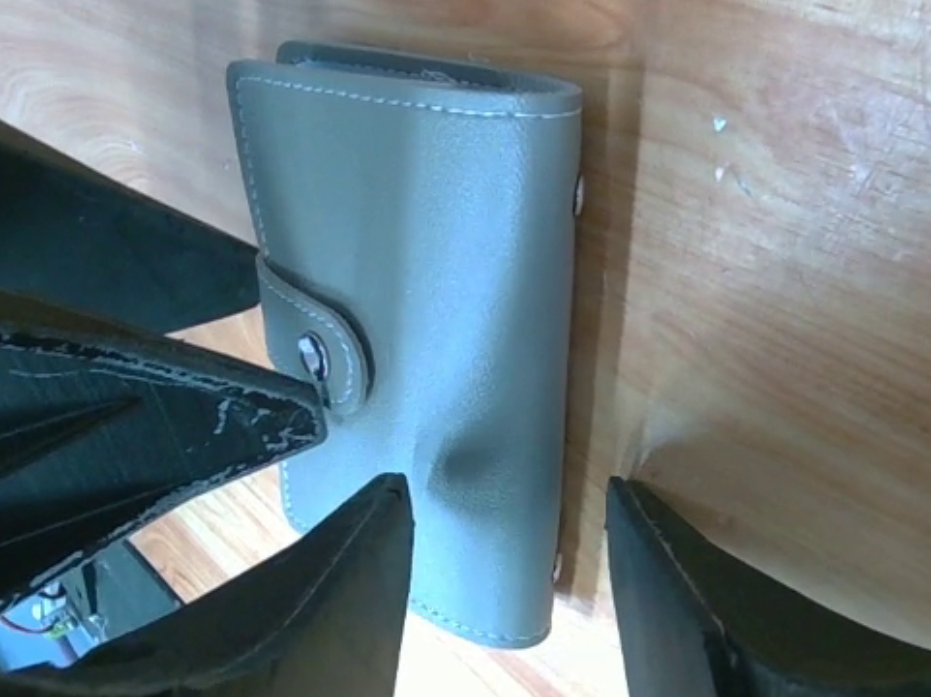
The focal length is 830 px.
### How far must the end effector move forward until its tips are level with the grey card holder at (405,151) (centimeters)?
about 3.1 centimetres

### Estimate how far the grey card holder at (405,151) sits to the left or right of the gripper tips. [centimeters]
left 1.2 centimetres

